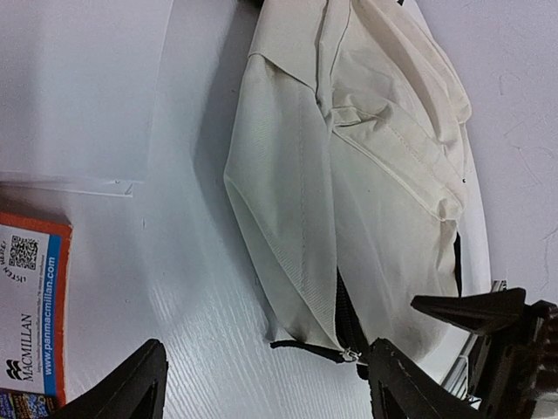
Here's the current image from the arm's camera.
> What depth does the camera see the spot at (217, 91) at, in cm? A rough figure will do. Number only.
18
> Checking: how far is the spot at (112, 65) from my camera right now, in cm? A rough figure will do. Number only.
11
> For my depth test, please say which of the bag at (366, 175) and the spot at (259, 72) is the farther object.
bag at (366, 175)
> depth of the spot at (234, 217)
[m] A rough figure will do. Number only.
0.18
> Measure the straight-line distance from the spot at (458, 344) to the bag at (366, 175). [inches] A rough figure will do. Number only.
15
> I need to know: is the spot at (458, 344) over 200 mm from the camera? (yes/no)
Yes
